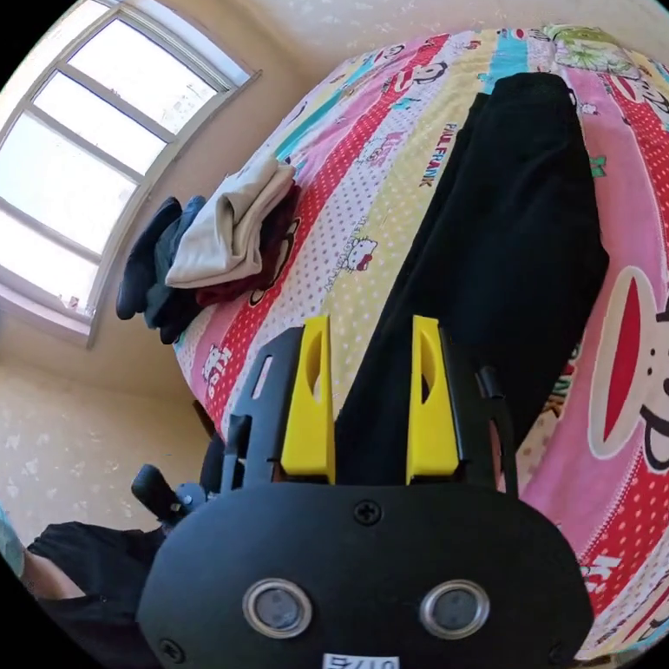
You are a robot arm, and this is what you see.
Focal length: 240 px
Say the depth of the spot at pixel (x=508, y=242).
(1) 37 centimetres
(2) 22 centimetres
2
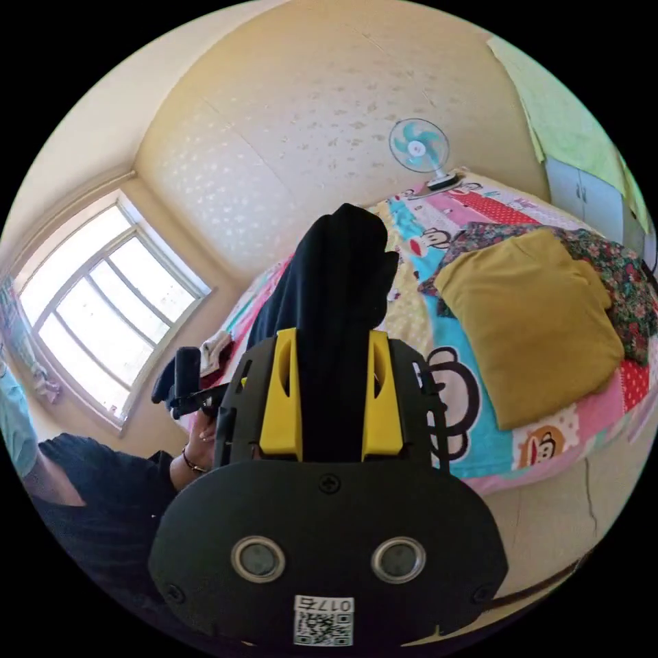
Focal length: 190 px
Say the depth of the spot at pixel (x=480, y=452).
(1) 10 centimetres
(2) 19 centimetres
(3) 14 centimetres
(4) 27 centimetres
2
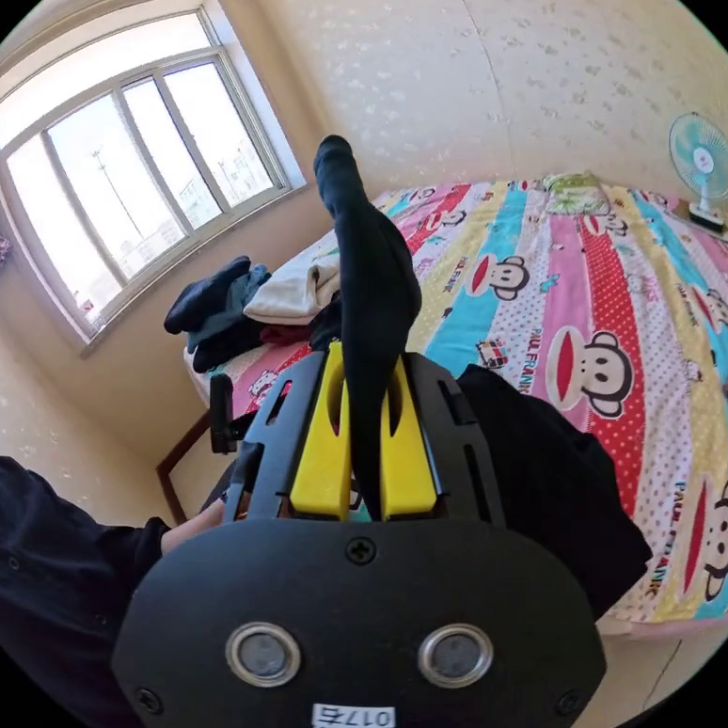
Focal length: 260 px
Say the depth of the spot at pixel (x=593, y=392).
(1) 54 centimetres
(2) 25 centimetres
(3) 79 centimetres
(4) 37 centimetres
4
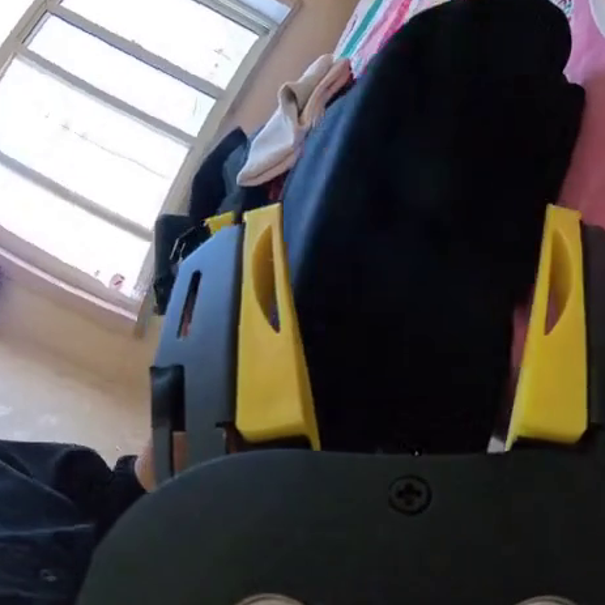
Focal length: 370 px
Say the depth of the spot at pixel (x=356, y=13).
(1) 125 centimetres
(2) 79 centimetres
1
